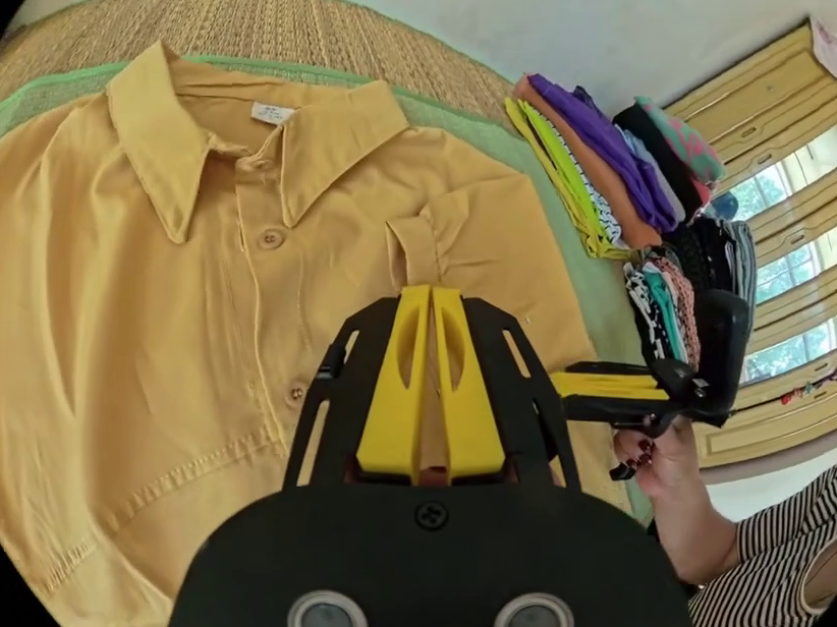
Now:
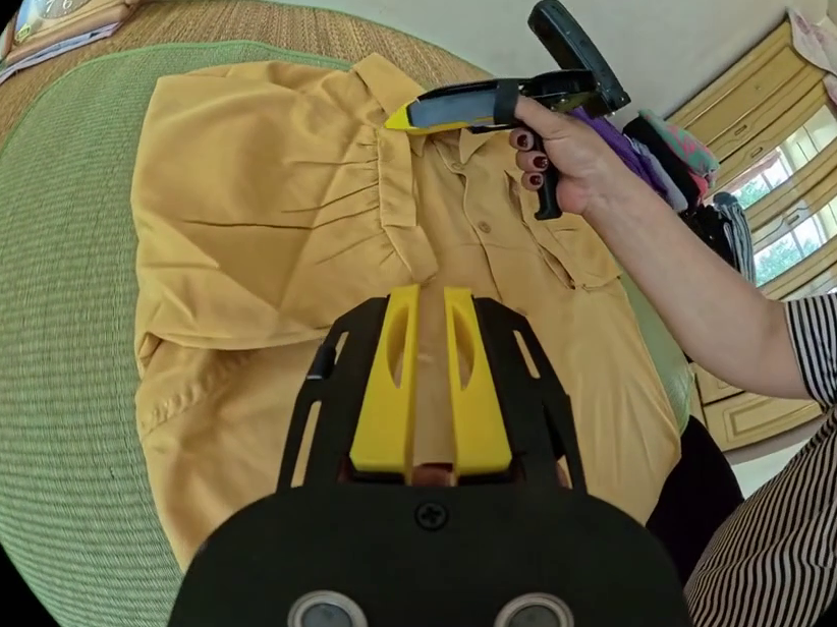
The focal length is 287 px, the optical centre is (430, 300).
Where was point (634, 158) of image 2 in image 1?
[627, 156]
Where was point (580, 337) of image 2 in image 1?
hidden
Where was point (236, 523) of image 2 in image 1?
on the gripper
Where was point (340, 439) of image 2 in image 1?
on the gripper
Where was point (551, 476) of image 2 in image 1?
on the gripper
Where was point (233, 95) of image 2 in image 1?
out of view
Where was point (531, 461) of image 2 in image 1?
on the gripper
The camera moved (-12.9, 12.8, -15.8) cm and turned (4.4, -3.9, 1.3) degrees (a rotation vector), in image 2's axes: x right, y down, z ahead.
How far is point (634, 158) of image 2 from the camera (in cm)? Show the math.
Same point in image 1: (627, 156)
Lens distortion: too large to triangulate
Estimated depth ≈ 57.8 cm
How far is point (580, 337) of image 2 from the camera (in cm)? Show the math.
Same point in image 1: hidden, so can't triangulate
Estimated depth ≈ 34.0 cm
